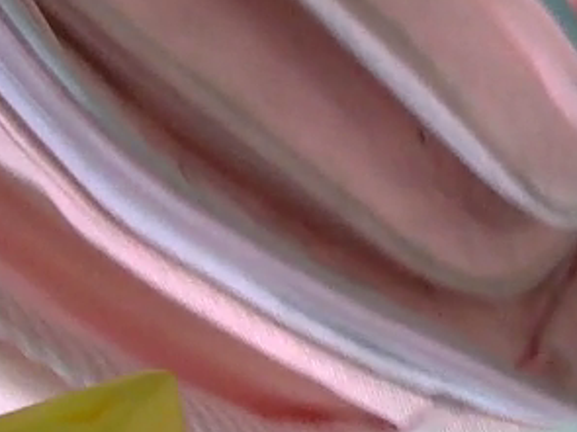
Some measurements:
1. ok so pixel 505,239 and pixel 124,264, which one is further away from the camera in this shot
pixel 505,239
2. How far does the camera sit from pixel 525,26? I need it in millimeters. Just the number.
189
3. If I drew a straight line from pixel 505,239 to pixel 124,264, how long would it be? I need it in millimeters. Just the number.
118
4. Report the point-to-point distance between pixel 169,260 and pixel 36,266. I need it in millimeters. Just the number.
21
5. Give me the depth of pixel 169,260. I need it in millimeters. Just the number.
140
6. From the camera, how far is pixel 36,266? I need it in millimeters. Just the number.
137
